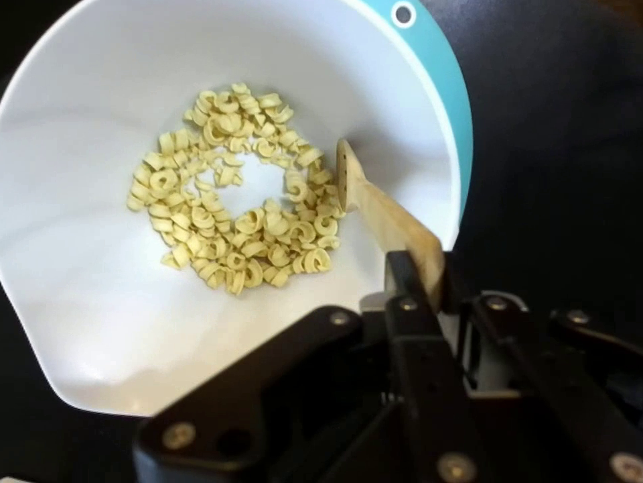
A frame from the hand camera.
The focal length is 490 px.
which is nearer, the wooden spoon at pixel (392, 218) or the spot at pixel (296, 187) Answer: The wooden spoon at pixel (392, 218)
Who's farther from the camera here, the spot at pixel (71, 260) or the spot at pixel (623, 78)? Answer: The spot at pixel (623, 78)
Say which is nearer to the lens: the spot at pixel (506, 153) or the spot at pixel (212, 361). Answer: The spot at pixel (212, 361)
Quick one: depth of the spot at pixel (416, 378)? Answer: About 92 mm
